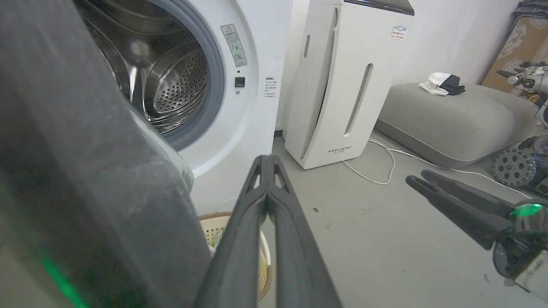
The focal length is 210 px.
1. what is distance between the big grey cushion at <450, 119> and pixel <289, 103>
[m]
about 0.891m
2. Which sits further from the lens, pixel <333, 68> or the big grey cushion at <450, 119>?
the big grey cushion at <450, 119>
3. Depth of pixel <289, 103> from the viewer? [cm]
about 113.4cm
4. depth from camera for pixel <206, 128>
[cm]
about 49.4cm
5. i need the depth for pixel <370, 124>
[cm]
about 99.0cm
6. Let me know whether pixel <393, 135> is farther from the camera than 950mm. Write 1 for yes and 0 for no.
1
